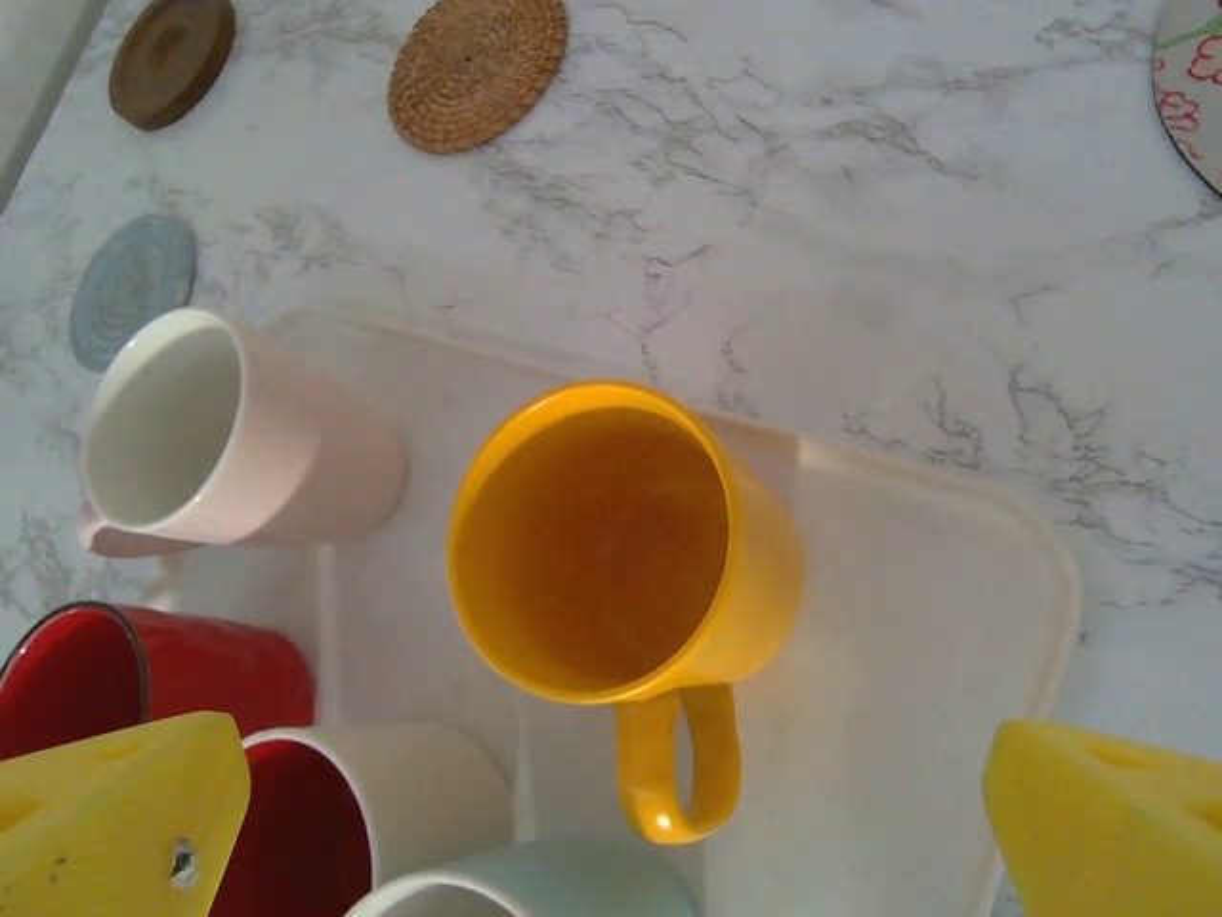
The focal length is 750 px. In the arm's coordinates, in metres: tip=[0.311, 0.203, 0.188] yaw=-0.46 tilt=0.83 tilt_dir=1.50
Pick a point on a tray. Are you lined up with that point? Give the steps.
Tray: at (917, 633)
Going straight down, the gripper lands at: (821, 729)
Error right in the picture ≈ 0.033 m
Error up in the picture ≈ 0.029 m
Picture right, in the arm's axes = (cos(yaw), sin(yaw)) = (cos(-0.46), sin(-0.46)) = (0.896, -0.444)
Picture up, in the arm's axes = (-sin(yaw), cos(yaw)) = (0.444, 0.896)
Move = error right * picture right + error up * picture up = 0.033 * (0.896, -0.444) + 0.029 * (0.444, 0.896) = (0.042, 0.011) m
Goal = tip + move = (0.311, 0.203) + (0.042, 0.011) = (0.353, 0.214) m
Distance to move = sqrt(0.042^2 + 0.011^2) = 0.043 m
Lined up (within 0.02 m)? 0.043 >= 0.02, so no
